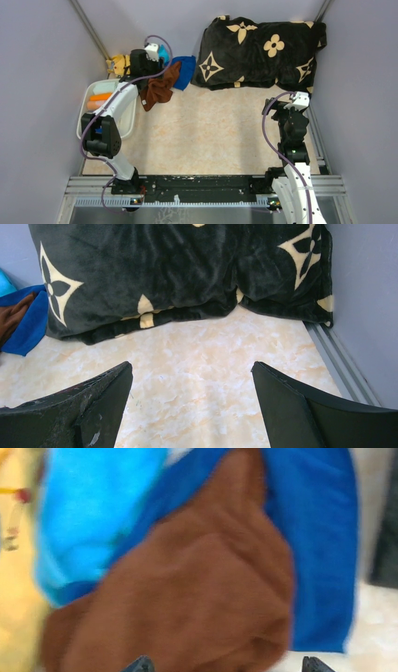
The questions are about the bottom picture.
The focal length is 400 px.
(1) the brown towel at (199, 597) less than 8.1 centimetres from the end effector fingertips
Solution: no
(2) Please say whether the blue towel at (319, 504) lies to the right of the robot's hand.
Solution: yes
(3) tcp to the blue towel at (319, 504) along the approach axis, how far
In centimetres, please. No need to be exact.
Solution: Looking down the gripper's axis, the fingertips are behind the blue towel at (319, 504) by 22 centimetres.
